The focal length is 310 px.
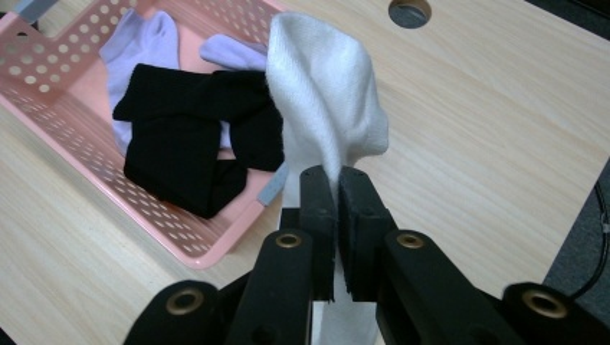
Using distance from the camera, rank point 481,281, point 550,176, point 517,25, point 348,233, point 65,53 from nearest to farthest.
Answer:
point 348,233, point 481,281, point 550,176, point 65,53, point 517,25

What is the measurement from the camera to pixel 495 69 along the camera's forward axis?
337 mm

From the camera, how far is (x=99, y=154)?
301 mm

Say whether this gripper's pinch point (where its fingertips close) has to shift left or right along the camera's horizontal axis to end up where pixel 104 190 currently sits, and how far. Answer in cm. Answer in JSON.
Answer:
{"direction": "left", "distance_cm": 15.9}

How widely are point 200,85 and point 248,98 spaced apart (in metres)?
0.047

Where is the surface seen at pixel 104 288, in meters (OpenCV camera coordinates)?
(-0.191, 0.111, 0.295)

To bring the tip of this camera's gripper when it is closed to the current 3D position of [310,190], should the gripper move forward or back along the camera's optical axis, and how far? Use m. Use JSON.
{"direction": "back", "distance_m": 0.019}

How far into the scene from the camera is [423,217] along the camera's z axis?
11.78 inches

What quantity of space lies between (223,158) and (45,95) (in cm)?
20.9

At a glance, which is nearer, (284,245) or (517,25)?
(284,245)

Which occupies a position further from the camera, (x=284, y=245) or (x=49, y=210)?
(x=49, y=210)

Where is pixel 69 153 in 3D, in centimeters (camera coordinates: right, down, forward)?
(-18.5, -1.5, 24.4)

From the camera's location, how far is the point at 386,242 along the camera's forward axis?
71 mm

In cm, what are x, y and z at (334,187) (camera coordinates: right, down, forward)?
(1.1, 0.6, 11.3)

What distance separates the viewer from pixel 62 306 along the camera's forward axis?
293 mm

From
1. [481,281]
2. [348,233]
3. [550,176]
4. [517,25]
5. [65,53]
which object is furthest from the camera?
[517,25]

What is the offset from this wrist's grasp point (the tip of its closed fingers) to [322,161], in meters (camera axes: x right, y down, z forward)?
(-0.002, -0.011, 0.009)

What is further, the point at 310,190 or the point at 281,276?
the point at 310,190

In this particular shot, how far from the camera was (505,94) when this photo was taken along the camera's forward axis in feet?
1.078

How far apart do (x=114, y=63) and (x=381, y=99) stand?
30.4cm

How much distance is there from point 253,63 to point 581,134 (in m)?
0.340

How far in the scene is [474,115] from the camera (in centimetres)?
32.4

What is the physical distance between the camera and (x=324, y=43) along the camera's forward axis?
136 millimetres

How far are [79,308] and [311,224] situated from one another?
323mm

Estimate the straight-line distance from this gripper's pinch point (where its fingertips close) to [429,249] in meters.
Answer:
0.049

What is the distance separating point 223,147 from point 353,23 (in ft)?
0.677

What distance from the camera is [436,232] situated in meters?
0.295
